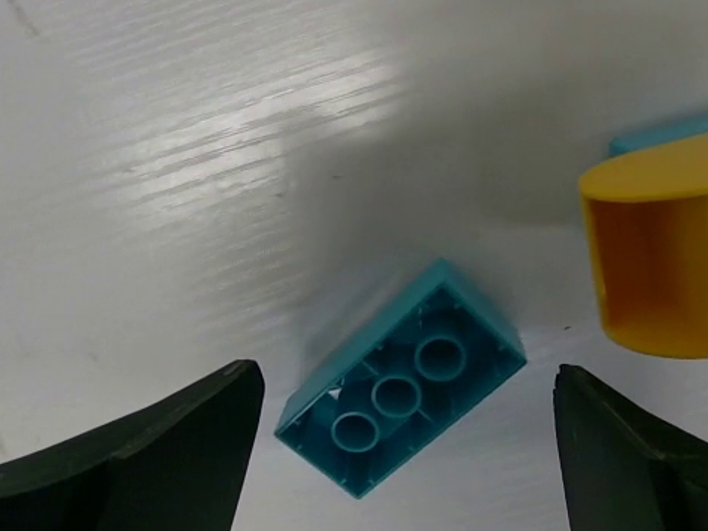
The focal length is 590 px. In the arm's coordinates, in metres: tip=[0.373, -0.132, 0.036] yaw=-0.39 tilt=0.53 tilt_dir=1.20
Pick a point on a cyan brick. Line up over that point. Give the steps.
Cyan brick: at (400, 379)
Where the gripper would land: (398, 376)
Gap right in the picture ≈ 0.001 m
Gap up in the picture ≈ -0.004 m
Picture right, in the arm's axes = (cos(yaw), sin(yaw)) = (cos(-0.39), sin(-0.39)) = (0.925, -0.380)
Picture up, in the arm's axes = (-sin(yaw), cos(yaw)) = (0.380, 0.925)
Move = gap right · picture right + gap up · picture up = 0.001 · (0.925, -0.380) + (-0.004) · (0.380, 0.925) = (-0.001, -0.004) m
Goal = tip + move = (0.373, -0.132) + (-0.001, -0.004) = (0.372, -0.136) m
Distance to move = √((-0.001)² + (-0.004)²) = 0.004 m
Lined up to begin with (within 0.02 m)? 0.004 < 0.02, so yes
